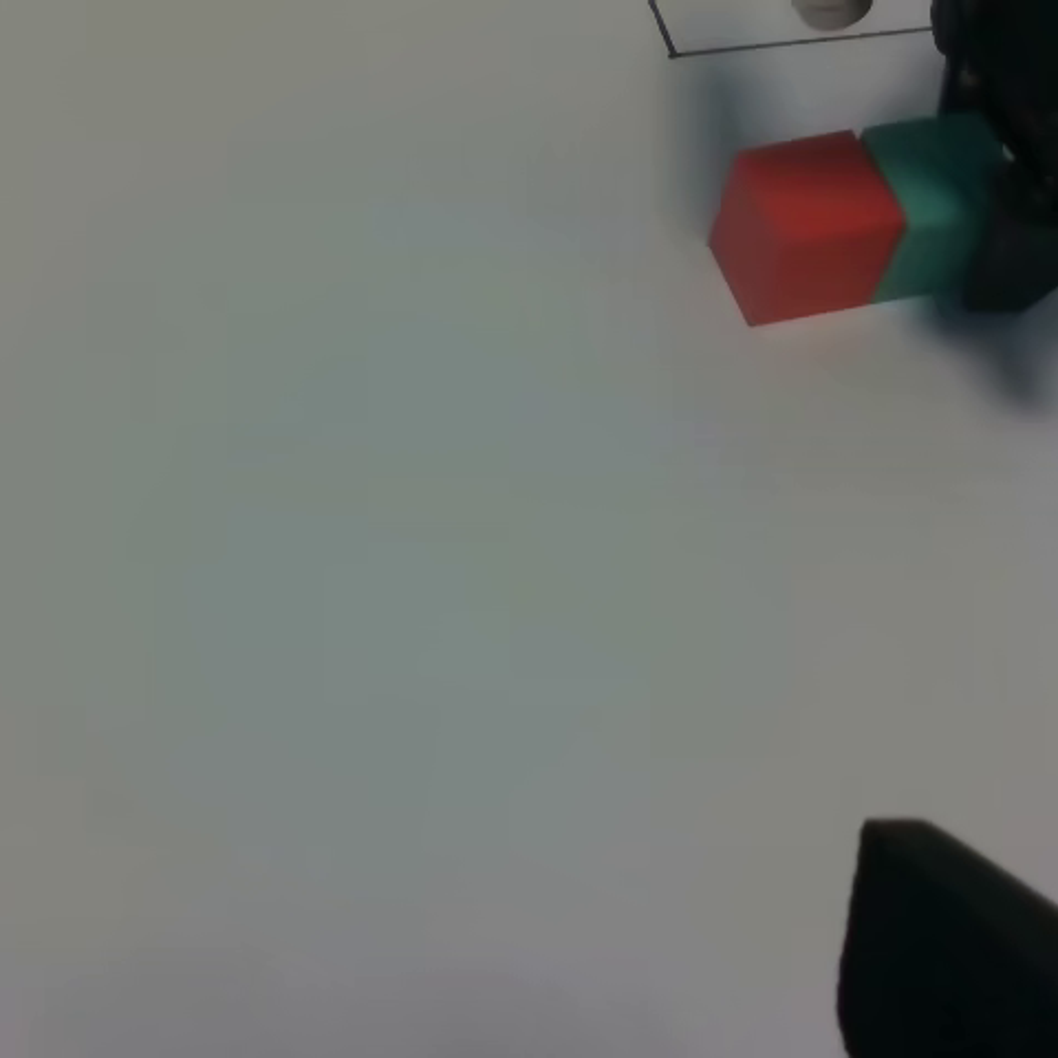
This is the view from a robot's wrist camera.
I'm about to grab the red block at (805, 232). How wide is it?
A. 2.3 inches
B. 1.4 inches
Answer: A
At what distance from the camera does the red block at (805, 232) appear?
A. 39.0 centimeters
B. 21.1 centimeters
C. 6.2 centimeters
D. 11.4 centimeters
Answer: A
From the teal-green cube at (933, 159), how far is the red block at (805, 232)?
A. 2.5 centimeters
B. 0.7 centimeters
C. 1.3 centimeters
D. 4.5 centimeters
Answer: D
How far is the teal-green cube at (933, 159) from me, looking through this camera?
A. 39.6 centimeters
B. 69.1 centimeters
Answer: A
